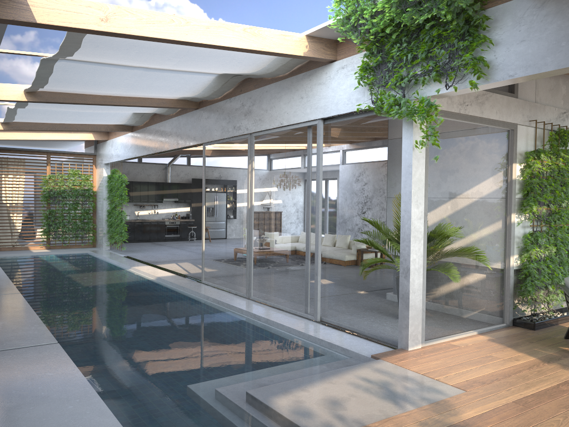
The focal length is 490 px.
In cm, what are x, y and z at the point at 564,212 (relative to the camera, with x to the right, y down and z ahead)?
(389, -1, 683)

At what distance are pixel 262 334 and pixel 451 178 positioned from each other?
2.99 m

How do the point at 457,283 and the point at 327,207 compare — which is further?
the point at 327,207

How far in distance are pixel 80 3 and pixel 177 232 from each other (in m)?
15.1

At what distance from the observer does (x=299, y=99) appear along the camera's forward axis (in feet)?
22.9

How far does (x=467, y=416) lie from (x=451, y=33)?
3.35 metres

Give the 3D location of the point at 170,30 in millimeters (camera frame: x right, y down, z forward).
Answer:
(-1169, -1883, 5068)

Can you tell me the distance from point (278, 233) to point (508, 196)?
3.22 meters

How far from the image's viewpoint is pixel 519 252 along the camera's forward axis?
6.58 m

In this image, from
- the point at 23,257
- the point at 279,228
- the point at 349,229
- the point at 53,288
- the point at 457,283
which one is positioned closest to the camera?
the point at 457,283

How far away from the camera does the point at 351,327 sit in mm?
6220

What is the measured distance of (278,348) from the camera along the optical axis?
5.63 meters

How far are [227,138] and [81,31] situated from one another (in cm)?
421

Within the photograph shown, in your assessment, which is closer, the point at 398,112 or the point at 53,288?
the point at 398,112

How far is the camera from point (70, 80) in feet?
24.1

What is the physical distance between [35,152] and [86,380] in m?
13.0

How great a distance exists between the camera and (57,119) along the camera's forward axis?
11270mm

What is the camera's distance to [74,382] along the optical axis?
4304mm

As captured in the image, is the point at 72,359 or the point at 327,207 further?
the point at 327,207

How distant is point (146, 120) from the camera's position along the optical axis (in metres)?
12.3

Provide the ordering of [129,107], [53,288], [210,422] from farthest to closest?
[129,107] → [53,288] → [210,422]

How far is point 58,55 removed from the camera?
5807 millimetres

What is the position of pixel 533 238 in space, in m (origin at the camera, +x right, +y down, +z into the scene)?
(3.23, 0.32, 6.39)
